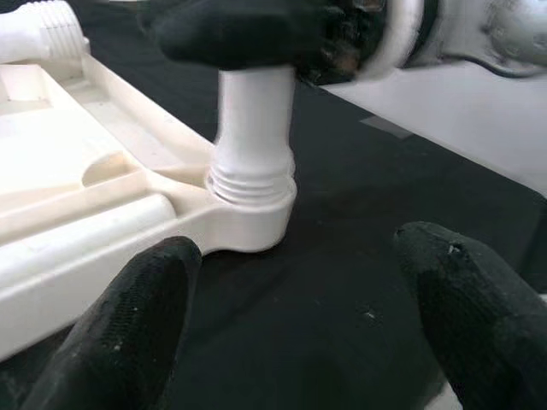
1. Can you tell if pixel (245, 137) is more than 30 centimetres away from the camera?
no
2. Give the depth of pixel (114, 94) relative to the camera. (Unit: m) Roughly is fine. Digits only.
0.35
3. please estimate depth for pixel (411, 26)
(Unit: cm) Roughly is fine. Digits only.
16
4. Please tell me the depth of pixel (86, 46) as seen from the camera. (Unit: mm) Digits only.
353
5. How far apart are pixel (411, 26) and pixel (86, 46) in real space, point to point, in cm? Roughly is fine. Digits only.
33
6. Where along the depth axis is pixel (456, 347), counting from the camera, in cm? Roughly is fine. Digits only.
7
